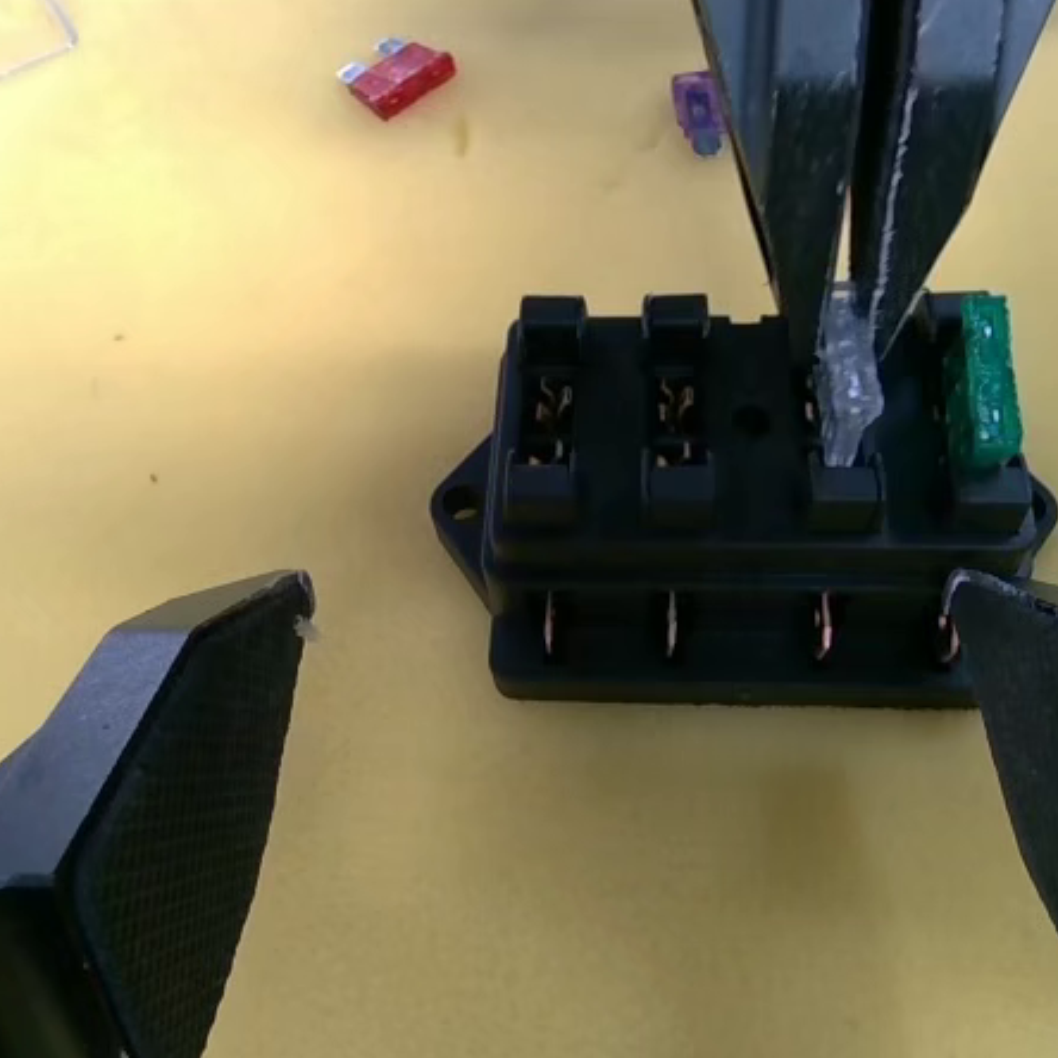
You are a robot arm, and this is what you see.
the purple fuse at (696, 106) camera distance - 0.165 m
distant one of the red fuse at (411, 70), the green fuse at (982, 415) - The red fuse
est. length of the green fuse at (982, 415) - 0.019 m
